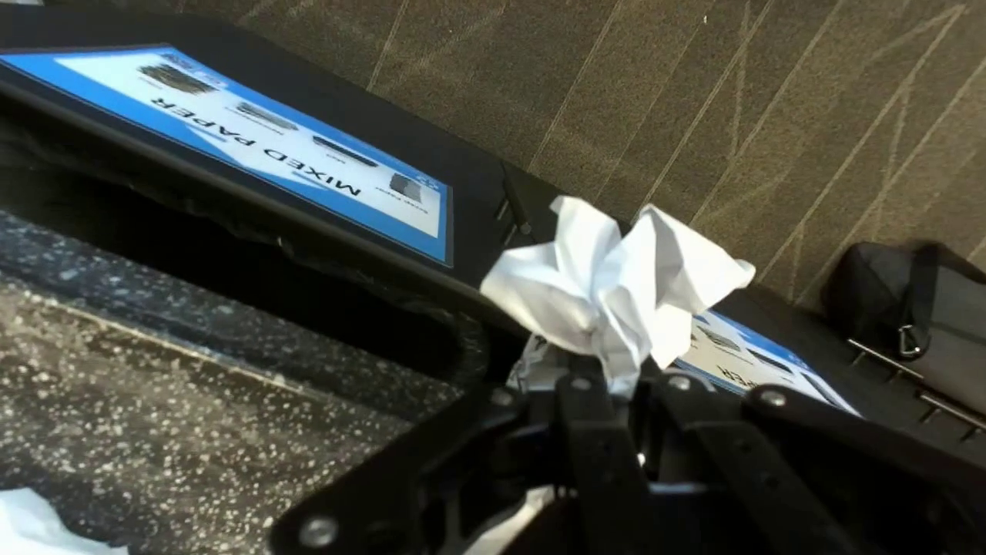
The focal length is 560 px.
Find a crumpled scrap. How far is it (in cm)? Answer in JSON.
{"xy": [608, 285], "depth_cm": 13.9}
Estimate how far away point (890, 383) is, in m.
0.90
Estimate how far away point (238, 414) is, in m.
0.19
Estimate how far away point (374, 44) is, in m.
0.94
